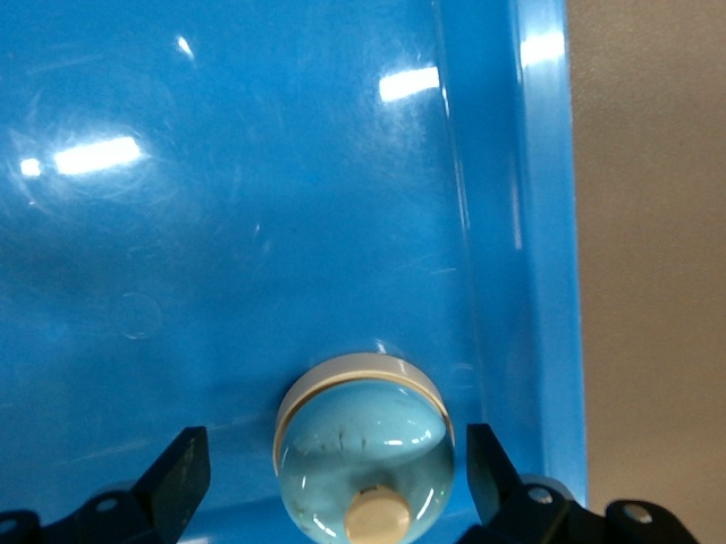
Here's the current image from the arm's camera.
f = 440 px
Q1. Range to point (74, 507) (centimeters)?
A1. About 16.6 centimeters.

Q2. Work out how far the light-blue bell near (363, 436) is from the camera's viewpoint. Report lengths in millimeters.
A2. I'd say 130 millimeters.

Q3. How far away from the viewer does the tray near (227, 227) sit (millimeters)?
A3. 142 millimeters, roughly.

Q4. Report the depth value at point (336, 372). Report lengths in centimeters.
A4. 14.9 centimeters.

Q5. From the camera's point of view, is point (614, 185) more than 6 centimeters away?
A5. Yes.

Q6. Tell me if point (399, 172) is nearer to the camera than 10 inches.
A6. Yes.

